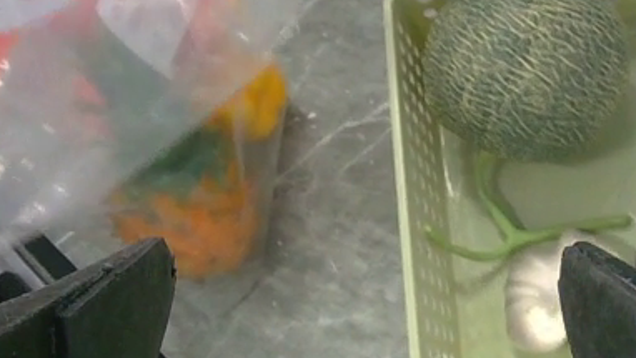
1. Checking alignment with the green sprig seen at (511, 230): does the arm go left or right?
For alignment with the green sprig seen at (511, 230), the direction of travel is right.
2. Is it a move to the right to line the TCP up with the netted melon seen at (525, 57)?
Yes
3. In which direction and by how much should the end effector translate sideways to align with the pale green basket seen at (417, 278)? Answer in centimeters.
Measured sideways from the fingers, the position of the pale green basket seen at (417, 278) is 1.7 cm right.
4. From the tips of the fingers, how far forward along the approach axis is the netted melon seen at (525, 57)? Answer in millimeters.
The forward offset of the netted melon seen at (525, 57) from the gripper's fingertips along the approach axis is 178 mm.
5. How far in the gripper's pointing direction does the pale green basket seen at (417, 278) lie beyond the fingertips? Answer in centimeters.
Looking down the gripper's axis, the fingertips are behind the pale green basket seen at (417, 278) by 10.1 cm.
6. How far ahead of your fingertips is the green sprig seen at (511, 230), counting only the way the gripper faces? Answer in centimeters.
The approach-axis offset between the TCP and the green sprig seen at (511, 230) is 15.6 cm.
